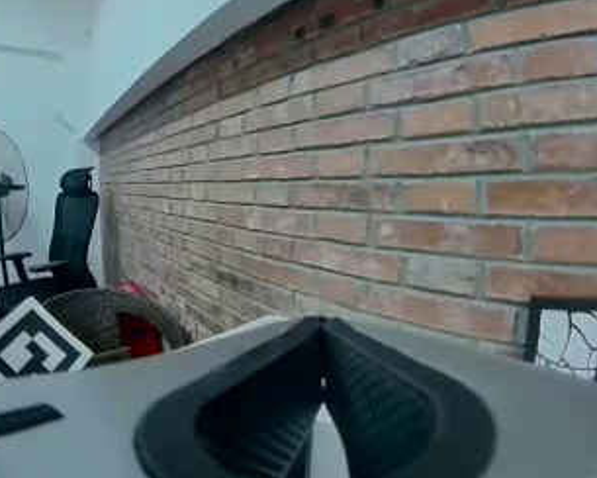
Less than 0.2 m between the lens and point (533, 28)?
no
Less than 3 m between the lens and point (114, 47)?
yes
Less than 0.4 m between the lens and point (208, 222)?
no
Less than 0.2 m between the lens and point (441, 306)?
no
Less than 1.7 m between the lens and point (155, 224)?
yes
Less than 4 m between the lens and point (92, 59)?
yes
